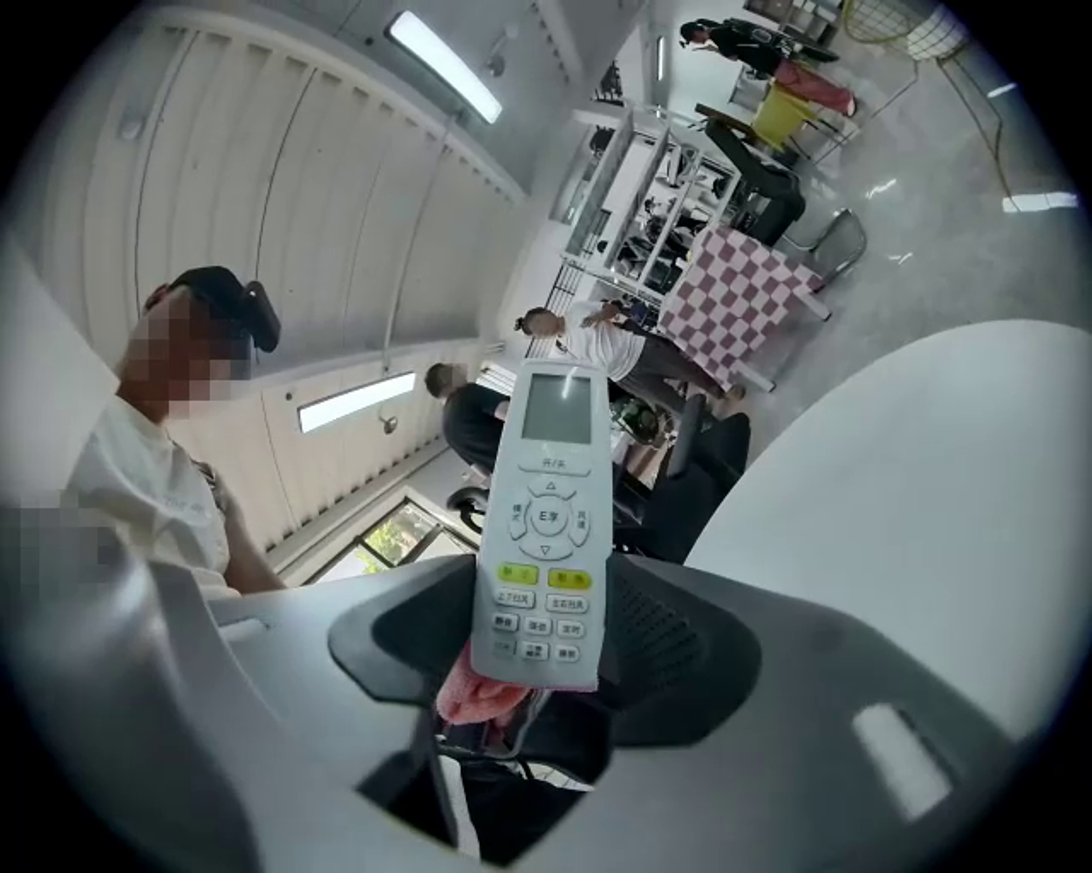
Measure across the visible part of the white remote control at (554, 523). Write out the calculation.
True size ≈ 4.8 cm
Opposite edges: (485, 517), (611, 529)
Apparent size = √((611 - 485)² + (529 - 517)²) = 127 px
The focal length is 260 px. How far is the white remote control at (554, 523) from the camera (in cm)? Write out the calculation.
Distance = focal length × true size / apparent size = 260 × 4.8 / 127 = 9.8 cm
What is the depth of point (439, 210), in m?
1.847
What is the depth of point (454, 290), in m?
2.660
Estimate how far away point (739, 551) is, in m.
0.228
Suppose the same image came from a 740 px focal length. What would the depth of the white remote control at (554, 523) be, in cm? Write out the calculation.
Distance = focal length × true size / apparent size = 740 × 4.8 / 127 = 28.0 cm
